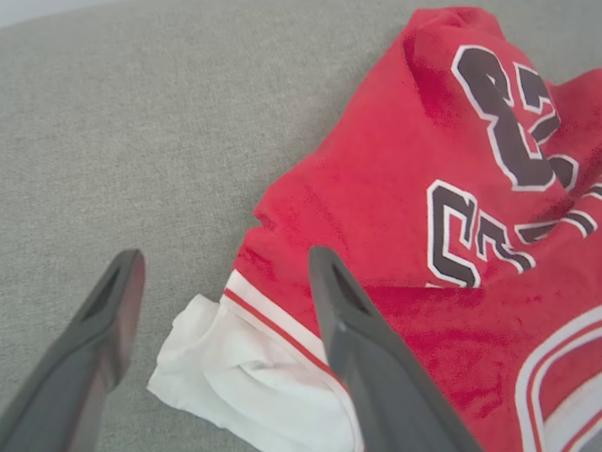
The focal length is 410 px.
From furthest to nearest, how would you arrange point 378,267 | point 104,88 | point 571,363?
point 104,88
point 571,363
point 378,267

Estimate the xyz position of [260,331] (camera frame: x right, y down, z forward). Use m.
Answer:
(-0.021, 0.053, 0.210)

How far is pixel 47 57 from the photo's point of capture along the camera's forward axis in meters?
0.319

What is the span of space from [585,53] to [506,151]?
0.177 meters

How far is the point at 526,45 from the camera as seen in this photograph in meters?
0.322

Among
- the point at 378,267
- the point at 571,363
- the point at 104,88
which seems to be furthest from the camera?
the point at 104,88

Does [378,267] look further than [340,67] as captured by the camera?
No

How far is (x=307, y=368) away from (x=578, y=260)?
0.551 feet

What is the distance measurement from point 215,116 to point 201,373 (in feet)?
0.563

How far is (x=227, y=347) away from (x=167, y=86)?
203mm

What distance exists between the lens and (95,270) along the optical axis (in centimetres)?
23.9

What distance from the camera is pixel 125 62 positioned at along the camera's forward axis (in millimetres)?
313

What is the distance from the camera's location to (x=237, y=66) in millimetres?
309

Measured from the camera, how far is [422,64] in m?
0.246

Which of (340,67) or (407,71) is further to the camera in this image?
(340,67)

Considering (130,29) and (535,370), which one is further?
(130,29)

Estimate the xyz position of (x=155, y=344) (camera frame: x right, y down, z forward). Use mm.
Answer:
(-81, 67, 226)

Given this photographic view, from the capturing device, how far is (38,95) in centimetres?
30.0

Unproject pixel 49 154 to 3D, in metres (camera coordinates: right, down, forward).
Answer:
(-0.184, -0.051, 0.274)

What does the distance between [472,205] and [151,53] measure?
0.873 feet

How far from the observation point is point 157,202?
0.846ft

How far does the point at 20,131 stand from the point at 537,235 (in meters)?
0.346

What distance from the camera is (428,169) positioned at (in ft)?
0.674
